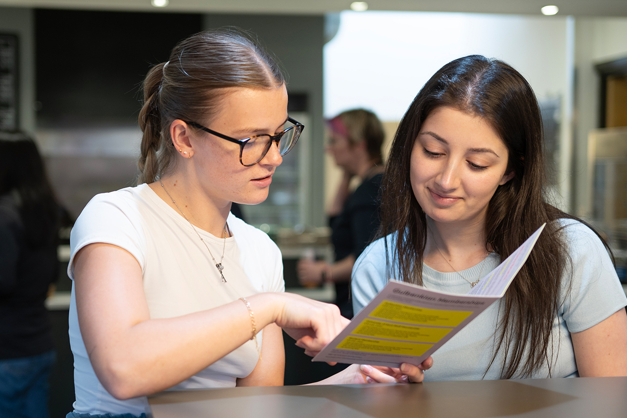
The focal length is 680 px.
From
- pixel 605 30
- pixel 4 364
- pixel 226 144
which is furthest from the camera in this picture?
pixel 605 30

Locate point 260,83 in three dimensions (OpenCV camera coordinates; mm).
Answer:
(-93, -221, 1196)

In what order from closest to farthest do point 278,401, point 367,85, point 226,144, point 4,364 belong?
point 278,401
point 226,144
point 4,364
point 367,85

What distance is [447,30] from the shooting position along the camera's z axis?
18.3 ft

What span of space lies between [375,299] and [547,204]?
0.81m

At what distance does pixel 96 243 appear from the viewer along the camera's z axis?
104 cm

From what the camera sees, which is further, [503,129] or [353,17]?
[353,17]

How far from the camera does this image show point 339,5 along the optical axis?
344 centimetres

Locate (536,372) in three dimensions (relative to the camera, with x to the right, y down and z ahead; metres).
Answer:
(0.43, 0.32, 1.33)

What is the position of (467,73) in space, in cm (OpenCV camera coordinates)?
(32, -28, 141)

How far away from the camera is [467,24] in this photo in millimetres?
5880

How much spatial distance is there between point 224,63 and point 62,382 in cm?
277

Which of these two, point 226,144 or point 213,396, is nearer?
point 213,396

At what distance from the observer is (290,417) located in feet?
2.71

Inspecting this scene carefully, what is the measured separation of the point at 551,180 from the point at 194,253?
2.95 feet

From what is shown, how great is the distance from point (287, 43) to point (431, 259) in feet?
16.6

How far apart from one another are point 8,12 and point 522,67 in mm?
4320

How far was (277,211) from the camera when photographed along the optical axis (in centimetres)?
631

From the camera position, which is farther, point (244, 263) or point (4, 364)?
point (4, 364)

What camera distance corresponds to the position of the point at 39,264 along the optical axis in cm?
292

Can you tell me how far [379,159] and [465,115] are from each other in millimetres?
1897

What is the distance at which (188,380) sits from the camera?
46.1 inches

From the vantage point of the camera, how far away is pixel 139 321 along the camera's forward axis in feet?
3.13
